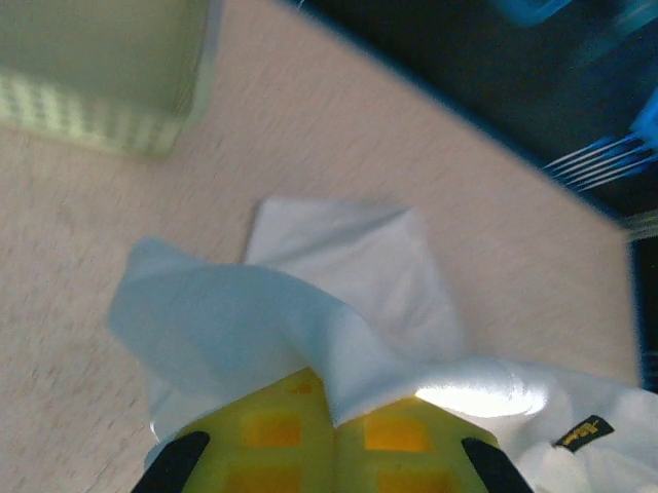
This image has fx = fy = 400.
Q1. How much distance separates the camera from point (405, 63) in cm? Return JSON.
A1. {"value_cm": 55.6}

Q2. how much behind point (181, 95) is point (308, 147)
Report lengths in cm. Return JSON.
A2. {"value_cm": 10.0}

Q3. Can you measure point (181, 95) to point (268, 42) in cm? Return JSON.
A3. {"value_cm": 15.5}

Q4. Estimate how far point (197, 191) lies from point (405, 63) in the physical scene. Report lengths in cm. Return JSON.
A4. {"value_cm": 36.2}

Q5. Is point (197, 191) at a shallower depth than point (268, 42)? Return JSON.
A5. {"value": true}

